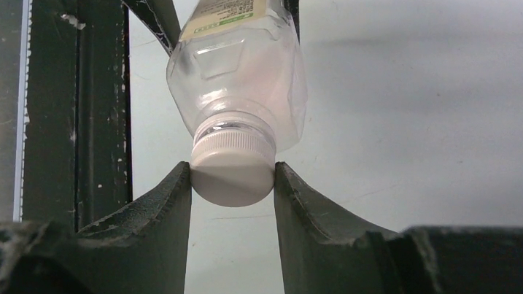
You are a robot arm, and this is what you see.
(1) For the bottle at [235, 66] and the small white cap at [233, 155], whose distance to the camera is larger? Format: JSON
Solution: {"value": "bottle"}
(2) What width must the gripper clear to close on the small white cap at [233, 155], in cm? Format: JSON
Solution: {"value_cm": 3.6}
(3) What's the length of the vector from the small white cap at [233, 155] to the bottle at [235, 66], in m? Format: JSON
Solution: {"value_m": 0.053}
